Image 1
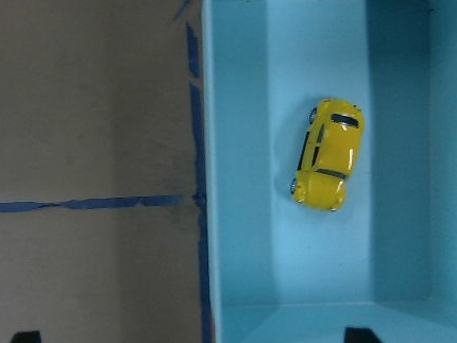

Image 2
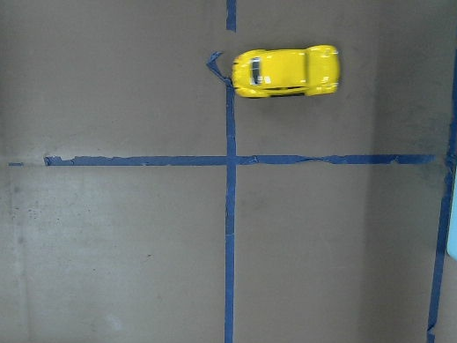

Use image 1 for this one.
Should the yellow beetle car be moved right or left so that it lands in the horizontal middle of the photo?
Left.

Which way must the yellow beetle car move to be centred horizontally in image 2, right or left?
Left.

